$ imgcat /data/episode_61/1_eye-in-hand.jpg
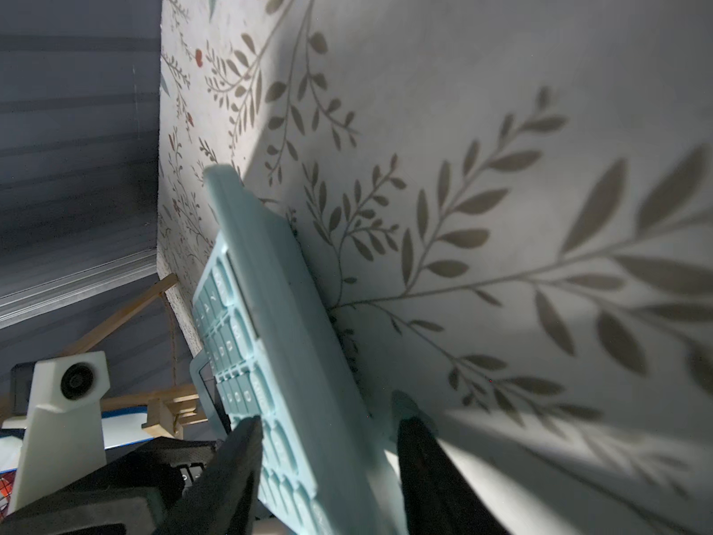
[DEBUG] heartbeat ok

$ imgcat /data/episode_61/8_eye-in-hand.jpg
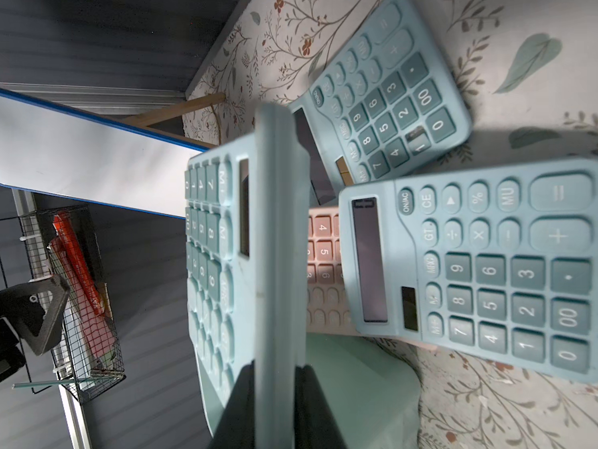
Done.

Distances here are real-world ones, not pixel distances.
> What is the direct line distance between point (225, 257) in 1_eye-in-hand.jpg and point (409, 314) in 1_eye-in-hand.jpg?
60 millimeters
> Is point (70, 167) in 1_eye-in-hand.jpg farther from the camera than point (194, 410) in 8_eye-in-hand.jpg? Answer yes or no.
no
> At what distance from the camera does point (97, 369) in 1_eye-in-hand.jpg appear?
189 millimeters
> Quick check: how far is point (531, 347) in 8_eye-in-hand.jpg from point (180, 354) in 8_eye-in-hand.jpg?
798 millimeters
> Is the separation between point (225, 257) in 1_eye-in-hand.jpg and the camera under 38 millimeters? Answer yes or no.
no
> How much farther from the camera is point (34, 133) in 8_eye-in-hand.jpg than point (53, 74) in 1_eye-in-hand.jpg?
98 millimeters
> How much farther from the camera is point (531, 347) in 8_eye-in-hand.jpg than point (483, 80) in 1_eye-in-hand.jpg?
125 millimeters
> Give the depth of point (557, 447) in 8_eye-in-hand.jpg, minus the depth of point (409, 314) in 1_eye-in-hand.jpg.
107 millimeters
